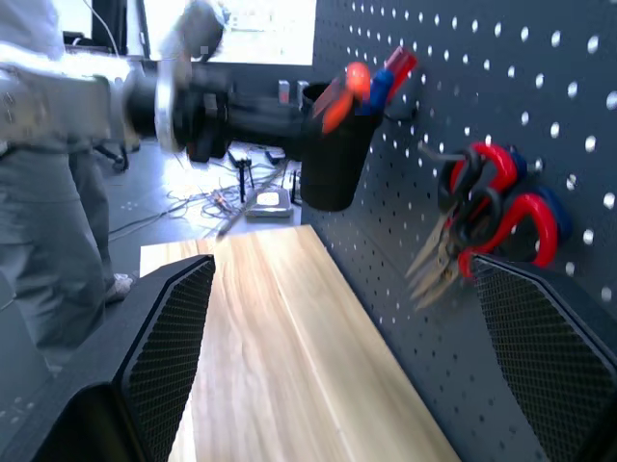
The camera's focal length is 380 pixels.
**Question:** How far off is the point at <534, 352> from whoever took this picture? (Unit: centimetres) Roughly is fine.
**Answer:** 8 centimetres

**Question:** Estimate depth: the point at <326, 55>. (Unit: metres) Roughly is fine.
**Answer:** 0.53 metres

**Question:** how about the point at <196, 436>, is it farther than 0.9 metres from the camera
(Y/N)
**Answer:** N

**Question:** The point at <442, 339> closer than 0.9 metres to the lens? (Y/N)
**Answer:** Y

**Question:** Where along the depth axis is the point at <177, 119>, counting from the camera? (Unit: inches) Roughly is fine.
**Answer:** 11 inches

